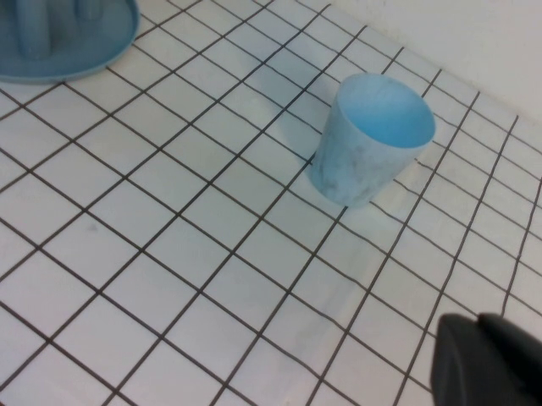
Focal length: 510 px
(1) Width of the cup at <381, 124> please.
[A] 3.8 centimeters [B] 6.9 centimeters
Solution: [B] 6.9 centimeters
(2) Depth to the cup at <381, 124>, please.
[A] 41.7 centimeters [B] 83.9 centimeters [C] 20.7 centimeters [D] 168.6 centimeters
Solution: [A] 41.7 centimeters
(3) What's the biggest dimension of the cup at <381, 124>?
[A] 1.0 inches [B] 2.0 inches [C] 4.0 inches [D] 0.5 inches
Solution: [C] 4.0 inches
